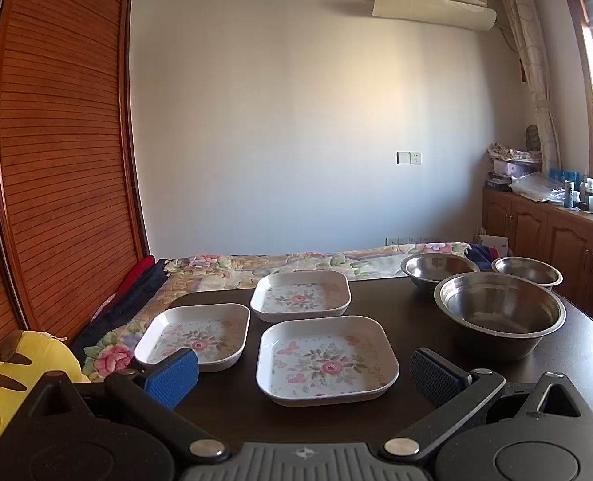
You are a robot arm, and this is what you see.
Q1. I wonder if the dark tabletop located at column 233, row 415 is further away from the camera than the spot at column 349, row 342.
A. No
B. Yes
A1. A

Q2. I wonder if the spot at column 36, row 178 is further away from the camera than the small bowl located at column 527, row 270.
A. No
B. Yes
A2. B

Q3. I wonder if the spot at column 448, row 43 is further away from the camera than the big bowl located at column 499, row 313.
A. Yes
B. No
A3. A

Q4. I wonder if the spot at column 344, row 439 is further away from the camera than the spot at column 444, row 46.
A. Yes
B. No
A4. B

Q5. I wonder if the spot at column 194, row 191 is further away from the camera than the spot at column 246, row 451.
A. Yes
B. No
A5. A

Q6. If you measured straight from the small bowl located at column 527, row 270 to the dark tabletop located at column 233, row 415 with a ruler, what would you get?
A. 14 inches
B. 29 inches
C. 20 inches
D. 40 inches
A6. C

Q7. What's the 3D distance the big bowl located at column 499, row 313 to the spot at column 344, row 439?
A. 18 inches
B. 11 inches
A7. B

